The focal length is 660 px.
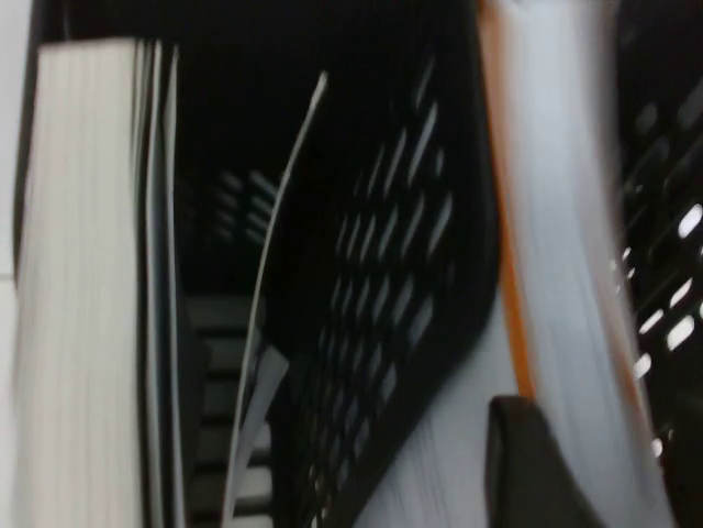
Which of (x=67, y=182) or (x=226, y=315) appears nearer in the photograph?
(x=67, y=182)

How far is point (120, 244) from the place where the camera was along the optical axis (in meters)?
0.107

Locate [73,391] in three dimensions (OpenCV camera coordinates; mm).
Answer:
(-42, 19, 99)

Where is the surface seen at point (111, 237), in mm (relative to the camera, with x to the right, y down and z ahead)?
(-39, -5, 107)

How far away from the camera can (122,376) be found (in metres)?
0.101

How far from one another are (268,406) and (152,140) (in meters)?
0.270

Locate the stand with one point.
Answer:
(406, 276)

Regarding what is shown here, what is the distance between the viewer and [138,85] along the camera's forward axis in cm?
11.6

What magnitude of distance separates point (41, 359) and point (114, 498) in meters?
0.023

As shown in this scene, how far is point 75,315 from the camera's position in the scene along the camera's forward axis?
102 millimetres

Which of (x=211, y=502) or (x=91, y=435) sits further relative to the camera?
(x=211, y=502)

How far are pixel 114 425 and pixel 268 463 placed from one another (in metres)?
0.281

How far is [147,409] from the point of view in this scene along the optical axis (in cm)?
10.1

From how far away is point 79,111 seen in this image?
0.366 ft

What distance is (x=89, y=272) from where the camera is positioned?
0.105 m

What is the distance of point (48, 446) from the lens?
0.096m

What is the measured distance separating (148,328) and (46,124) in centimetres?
3.8
